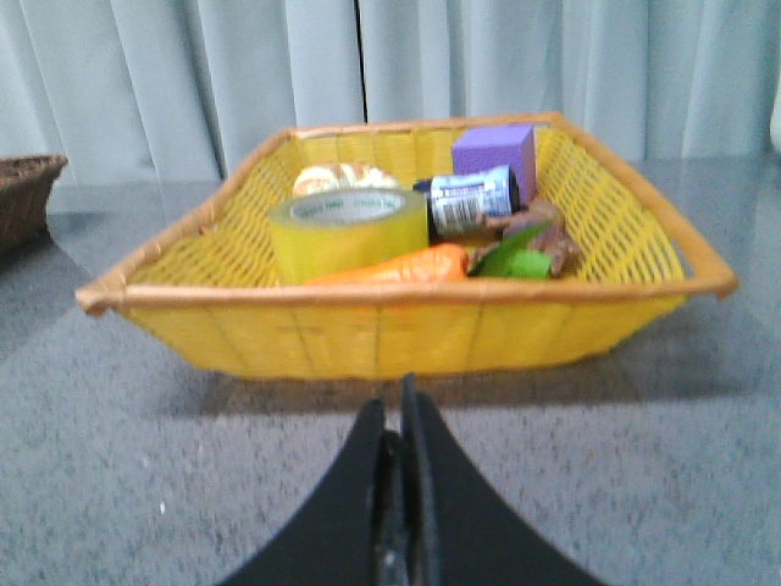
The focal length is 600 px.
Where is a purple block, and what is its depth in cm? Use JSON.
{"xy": [494, 151], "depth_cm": 49.8}
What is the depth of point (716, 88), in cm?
69.2
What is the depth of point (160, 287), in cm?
26.6
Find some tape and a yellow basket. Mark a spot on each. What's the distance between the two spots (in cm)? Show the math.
Tape: pixel (348, 233), depth ~ 37.1 cm
Yellow basket: pixel (403, 336), depth ~ 28.0 cm
Gap in the image plane ~ 6.3 cm
Depth gap = 37.1 - 28.0 = 9.1 cm
Total distance = sqrt(gap in the image plane**2 + depth gap**2) = sqrt(6.3**2 + 9.1**2) = 11.1 cm
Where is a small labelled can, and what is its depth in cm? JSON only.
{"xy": [470, 202], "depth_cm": 45.1}
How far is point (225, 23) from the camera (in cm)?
71.3
